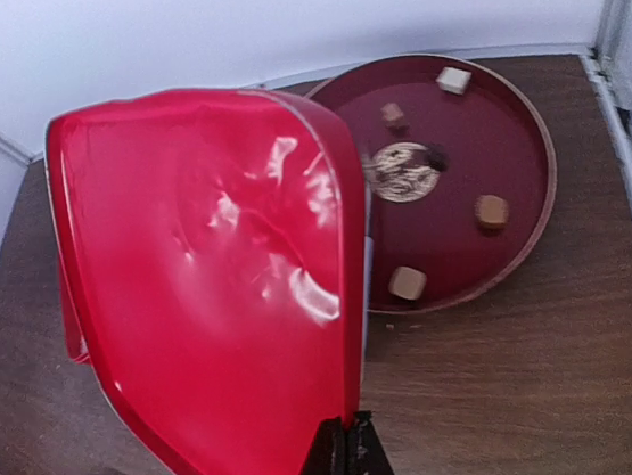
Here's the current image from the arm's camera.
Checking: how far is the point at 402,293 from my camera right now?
Maybe 0.333 meters.

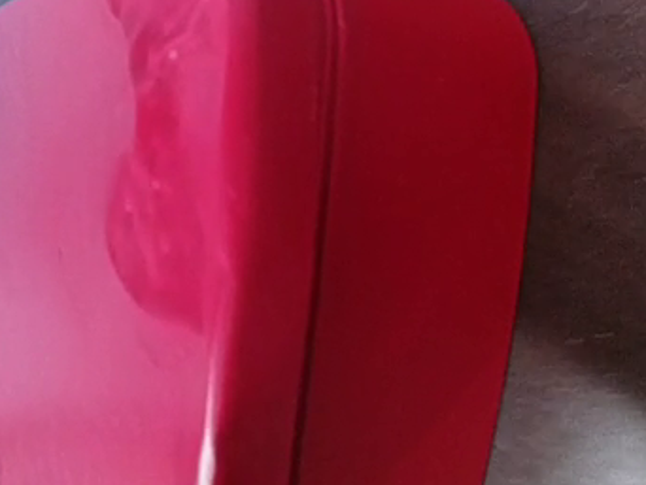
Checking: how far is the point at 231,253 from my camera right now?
Maybe 0.075 meters.

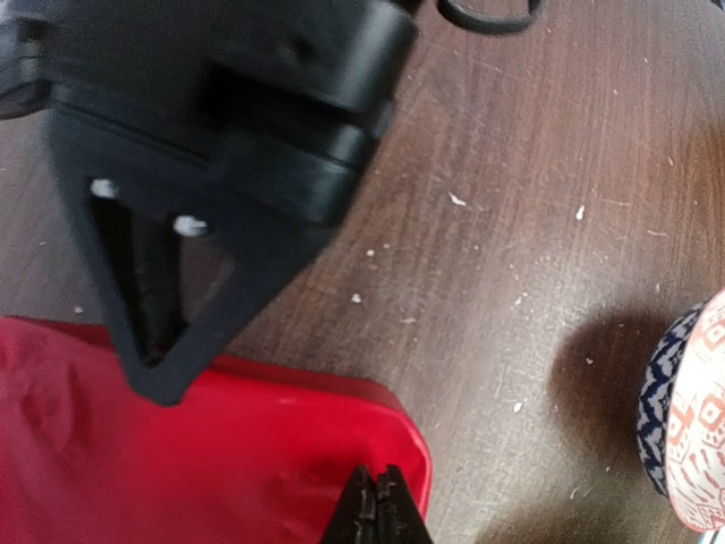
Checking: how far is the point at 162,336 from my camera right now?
Maybe 0.094 meters.

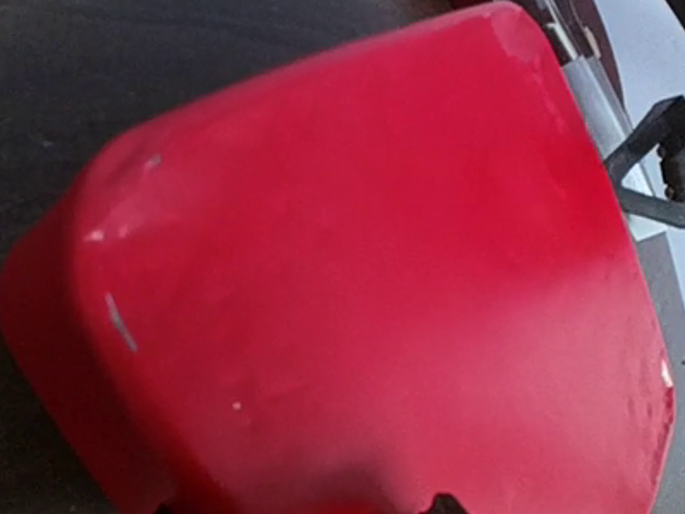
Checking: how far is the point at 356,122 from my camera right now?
Maybe 0.107 meters.

